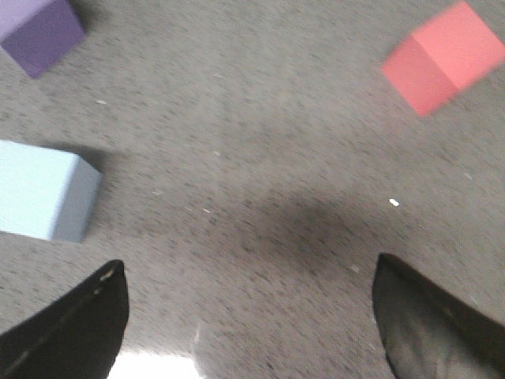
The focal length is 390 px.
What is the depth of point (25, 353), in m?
0.07
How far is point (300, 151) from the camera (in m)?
0.34
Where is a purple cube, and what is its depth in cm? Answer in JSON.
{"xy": [39, 29], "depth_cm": 30.2}
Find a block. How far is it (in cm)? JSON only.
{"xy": [451, 50], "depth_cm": 31.3}
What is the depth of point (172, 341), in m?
0.30
